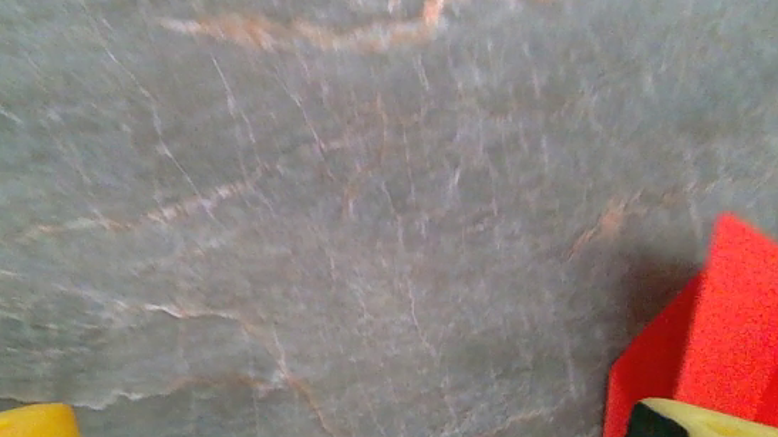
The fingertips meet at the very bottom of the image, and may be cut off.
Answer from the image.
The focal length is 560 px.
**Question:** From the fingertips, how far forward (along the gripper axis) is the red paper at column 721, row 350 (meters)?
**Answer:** The remaining forward travel before the fingers are even with the red paper at column 721, row 350 is 0.094 meters.

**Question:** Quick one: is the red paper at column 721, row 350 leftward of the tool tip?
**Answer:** no

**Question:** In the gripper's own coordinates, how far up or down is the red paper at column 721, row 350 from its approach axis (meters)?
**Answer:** The gripper's vertical error to the red paper at column 721, row 350, expressed in its own frame, is 0.057 meters down.

